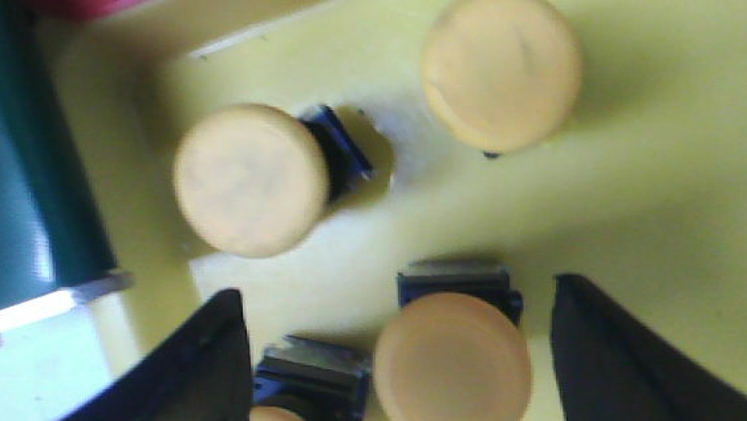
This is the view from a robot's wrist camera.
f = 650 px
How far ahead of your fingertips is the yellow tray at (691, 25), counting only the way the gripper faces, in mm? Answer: I'd say 125 mm.
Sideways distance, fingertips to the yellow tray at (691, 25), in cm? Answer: Just about 9.6 cm right.
